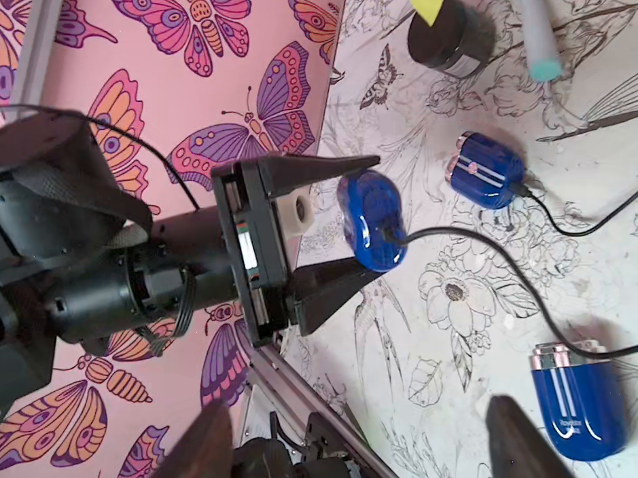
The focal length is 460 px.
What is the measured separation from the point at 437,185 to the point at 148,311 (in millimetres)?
317

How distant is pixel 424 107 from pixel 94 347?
0.39 meters

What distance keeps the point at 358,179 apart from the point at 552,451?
0.646 feet

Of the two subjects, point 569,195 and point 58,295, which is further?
point 569,195

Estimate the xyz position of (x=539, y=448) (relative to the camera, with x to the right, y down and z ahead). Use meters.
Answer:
(0.038, 0.032, 0.081)

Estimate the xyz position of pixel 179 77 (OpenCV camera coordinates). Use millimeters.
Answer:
(-212, -234, 695)

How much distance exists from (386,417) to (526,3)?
42.2 centimetres

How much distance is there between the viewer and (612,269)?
0.32 m

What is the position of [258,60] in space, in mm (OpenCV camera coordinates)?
(-99, -281, 744)

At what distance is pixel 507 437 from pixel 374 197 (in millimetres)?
178

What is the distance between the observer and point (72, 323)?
27.9cm

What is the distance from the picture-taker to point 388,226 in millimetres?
256

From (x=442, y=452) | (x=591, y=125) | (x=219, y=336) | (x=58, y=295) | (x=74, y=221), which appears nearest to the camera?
(x=74, y=221)

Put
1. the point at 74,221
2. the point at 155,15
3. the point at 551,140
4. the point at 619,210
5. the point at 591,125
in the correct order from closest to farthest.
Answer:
the point at 74,221
the point at 619,210
the point at 591,125
the point at 551,140
the point at 155,15

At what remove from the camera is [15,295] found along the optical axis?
0.854 feet

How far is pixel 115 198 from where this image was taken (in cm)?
25.9

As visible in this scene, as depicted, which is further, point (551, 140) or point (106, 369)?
point (106, 369)

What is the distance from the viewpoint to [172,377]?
0.79m

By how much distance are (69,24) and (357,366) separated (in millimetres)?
568

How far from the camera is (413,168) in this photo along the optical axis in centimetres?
52.3

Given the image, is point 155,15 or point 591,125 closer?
point 591,125

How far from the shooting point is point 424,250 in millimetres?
496

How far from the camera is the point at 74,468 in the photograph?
74.9 cm
